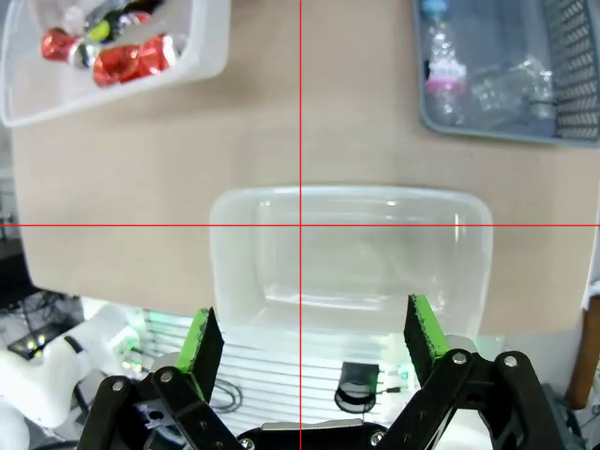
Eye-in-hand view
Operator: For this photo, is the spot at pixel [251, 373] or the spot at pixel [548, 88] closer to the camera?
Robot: The spot at pixel [548, 88].
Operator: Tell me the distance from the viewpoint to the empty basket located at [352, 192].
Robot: 451mm.
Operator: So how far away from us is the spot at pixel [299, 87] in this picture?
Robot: 437mm.
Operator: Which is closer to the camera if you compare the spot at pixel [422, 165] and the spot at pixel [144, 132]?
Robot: The spot at pixel [422, 165].
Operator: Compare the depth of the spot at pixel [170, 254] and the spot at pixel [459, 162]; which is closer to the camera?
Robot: The spot at pixel [459, 162].
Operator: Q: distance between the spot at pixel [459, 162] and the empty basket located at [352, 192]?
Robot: 152mm.
